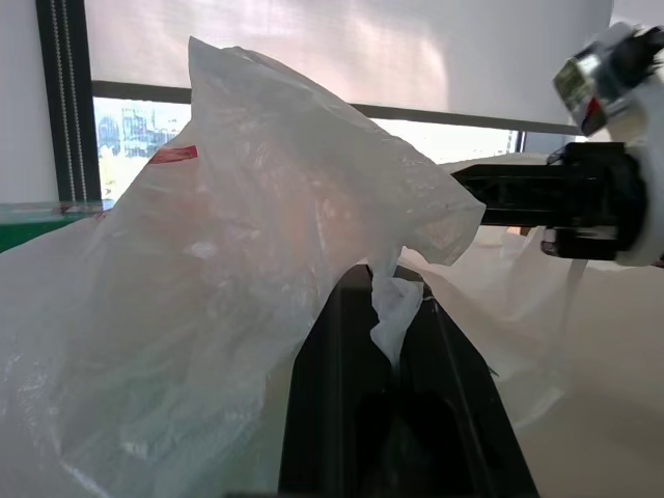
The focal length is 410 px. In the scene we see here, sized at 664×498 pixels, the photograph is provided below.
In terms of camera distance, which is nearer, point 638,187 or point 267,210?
point 267,210

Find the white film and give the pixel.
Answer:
[393, 305]

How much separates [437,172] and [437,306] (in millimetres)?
41

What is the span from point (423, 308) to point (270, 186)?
0.207 ft

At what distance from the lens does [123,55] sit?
27.34 inches

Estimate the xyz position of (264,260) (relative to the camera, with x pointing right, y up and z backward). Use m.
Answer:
(-0.019, -0.002, -0.111)

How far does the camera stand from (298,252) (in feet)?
0.352

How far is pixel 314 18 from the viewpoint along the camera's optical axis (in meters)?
0.825

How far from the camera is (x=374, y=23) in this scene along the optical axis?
34.64 inches

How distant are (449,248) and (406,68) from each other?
0.948 metres

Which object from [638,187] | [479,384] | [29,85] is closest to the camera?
[479,384]

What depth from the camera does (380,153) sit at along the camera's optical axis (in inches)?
4.06

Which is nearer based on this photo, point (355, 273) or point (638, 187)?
point (355, 273)

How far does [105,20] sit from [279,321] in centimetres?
78.3

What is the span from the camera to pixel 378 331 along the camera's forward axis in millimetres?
69

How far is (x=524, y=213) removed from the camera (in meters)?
0.175

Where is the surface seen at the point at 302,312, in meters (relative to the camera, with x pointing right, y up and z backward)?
(-0.008, -0.015, -0.102)

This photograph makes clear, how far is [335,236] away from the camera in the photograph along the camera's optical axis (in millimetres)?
104
